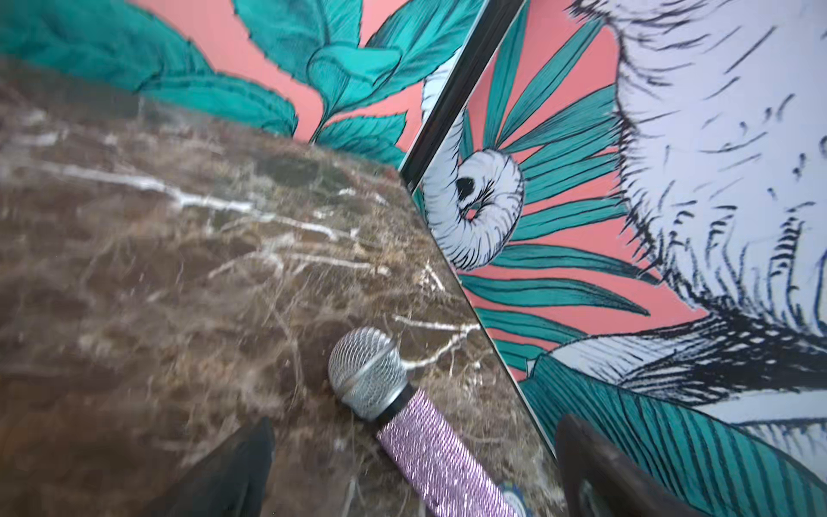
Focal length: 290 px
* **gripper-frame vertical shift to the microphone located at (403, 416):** 3 inches down.
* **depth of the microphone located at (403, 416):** 7 inches.
